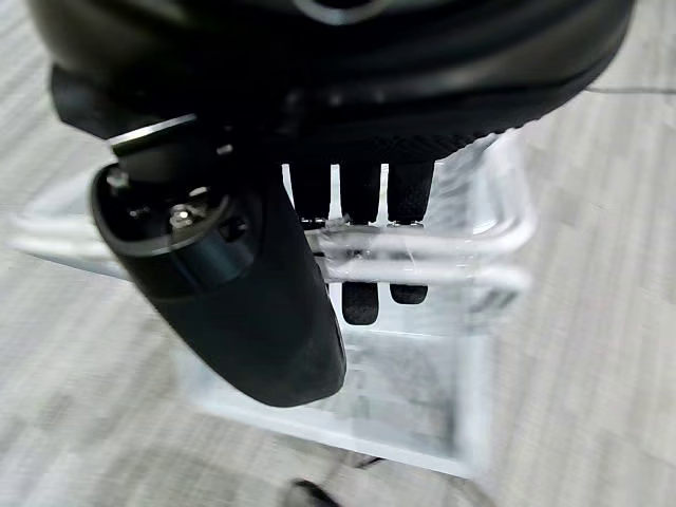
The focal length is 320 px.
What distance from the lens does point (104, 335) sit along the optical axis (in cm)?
60.4

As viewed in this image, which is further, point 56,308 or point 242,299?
point 56,308

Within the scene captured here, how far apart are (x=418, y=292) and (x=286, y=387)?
0.057m

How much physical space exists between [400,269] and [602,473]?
30.57 inches

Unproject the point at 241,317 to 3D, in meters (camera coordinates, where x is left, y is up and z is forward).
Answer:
(0.020, -0.011, 0.067)

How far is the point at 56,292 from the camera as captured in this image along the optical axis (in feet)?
2.056

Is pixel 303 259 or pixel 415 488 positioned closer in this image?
pixel 303 259

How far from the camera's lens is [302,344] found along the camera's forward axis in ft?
0.262

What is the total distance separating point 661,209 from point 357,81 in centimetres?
114.9

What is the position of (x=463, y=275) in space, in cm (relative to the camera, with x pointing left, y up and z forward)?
(-4.3, -0.4, 10.7)

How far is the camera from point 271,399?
94mm

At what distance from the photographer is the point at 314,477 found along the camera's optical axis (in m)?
0.535

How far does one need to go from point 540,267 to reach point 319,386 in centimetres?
78.6

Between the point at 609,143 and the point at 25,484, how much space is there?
1496 mm

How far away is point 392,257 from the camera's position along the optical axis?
0.335 feet

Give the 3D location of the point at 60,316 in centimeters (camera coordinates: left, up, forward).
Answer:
(53.1, -10.2, 61.1)

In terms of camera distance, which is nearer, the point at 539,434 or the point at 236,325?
the point at 236,325

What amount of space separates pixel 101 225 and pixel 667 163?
51.03 inches

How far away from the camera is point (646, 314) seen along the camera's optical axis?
0.710 metres

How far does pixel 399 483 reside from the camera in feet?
1.781

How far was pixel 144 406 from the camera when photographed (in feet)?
1.849
